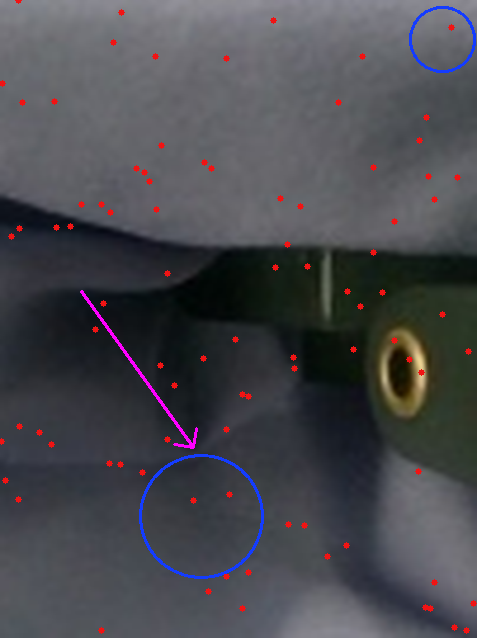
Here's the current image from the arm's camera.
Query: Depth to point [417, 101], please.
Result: 6.8 centimetres.
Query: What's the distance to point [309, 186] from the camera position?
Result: 7.1 centimetres.
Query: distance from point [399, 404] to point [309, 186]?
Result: 1.9 centimetres.
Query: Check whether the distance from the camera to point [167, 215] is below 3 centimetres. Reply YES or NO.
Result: NO.
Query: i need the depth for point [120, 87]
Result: 6.5 centimetres.
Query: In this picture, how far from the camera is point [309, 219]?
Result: 7.2 centimetres.
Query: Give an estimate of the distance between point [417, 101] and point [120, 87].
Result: 2.0 centimetres.
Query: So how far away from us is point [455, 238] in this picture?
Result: 7.4 centimetres.
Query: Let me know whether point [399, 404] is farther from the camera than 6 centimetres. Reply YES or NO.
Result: YES.
